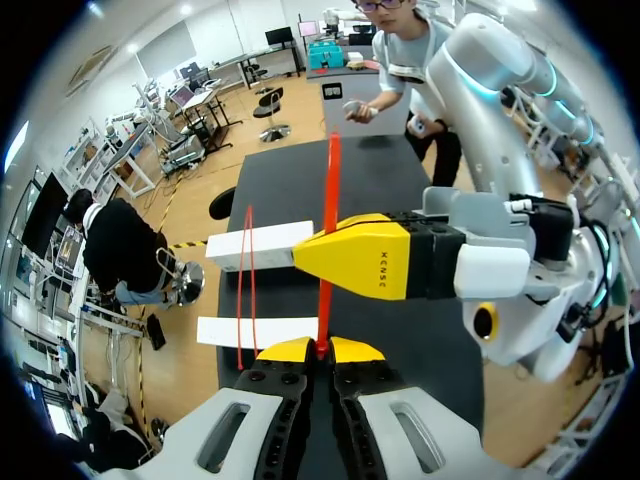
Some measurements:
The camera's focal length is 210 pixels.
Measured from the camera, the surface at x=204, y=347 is 122.3 centimetres away.
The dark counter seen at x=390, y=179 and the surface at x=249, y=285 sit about 54.8 centimetres from each other.
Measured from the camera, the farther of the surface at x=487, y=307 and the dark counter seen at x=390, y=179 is the dark counter seen at x=390, y=179.
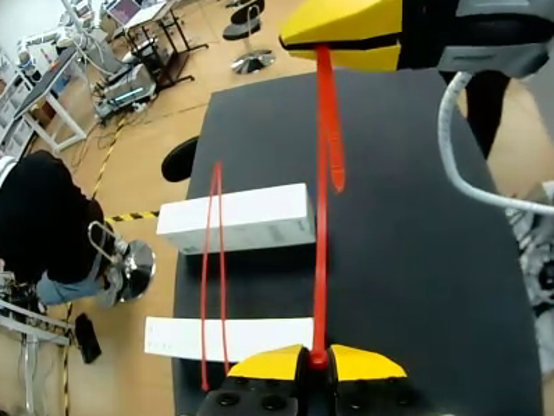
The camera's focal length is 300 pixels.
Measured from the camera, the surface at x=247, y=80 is 221.4 centimetres away.
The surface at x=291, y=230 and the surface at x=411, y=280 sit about 22.7 centimetres from each other.
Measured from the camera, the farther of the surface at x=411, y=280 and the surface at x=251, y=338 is the surface at x=411, y=280.
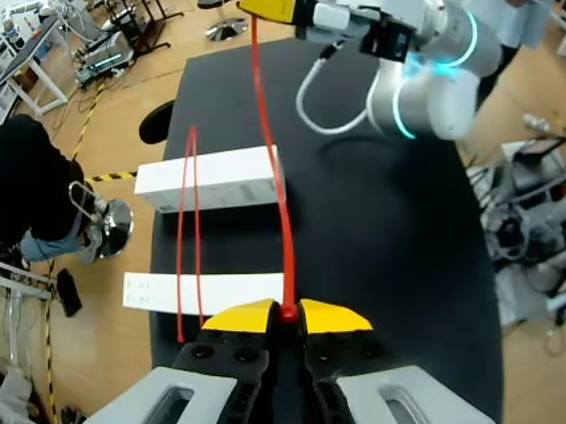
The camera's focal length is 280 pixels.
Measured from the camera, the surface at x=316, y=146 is 58.9 centimetres away.
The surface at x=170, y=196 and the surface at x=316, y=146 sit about 31.9 centimetres from each other.
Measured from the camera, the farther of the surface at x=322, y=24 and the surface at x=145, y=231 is the surface at x=145, y=231.
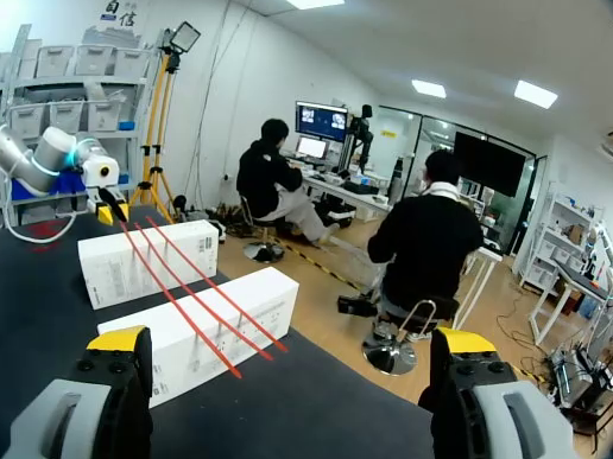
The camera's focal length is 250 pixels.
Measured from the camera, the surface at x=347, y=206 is 358.9 centimetres away.
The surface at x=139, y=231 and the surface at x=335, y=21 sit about 320.8 centimetres from each other.
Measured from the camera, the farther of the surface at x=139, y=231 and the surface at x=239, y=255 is the surface at x=239, y=255.
